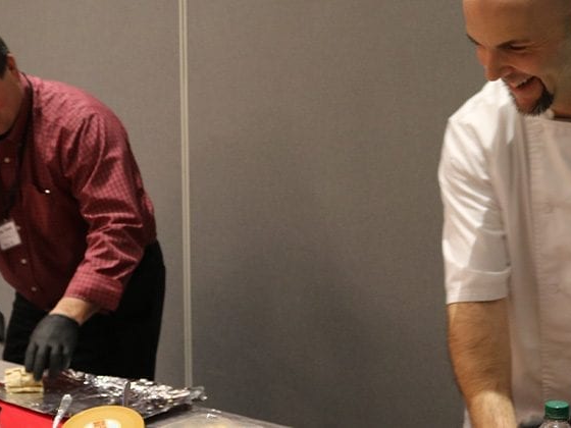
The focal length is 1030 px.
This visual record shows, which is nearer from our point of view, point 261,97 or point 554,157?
point 554,157

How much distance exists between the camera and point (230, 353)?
10.6 feet

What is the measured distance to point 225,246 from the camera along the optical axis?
320 centimetres

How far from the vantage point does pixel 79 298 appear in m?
2.19

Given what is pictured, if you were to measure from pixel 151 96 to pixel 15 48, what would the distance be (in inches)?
28.3

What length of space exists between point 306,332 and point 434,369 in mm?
431

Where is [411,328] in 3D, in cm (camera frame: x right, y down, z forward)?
(33, 31, 281)

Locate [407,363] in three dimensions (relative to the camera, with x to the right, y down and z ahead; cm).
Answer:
(33, 40, 283)

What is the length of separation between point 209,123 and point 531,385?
1585 millimetres

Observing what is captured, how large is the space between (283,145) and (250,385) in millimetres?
764

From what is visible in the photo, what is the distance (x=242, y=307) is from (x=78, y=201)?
35.6 inches

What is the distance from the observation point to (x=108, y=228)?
2.27 metres

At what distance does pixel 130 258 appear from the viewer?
2.27 meters

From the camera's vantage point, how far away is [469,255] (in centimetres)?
172

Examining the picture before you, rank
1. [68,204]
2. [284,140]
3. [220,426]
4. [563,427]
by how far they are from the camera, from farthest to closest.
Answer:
[284,140] > [68,204] > [220,426] > [563,427]

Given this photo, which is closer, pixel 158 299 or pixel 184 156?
pixel 158 299

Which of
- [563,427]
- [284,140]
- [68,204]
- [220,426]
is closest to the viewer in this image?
[563,427]

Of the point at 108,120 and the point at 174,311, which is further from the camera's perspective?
the point at 174,311

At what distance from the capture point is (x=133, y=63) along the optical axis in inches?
132

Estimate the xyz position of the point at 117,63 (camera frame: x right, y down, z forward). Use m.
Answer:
(-0.56, -0.50, 3.39)

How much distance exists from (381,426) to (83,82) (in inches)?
60.8

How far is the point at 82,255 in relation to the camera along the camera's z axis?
2.50 meters

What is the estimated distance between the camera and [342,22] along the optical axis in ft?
9.30
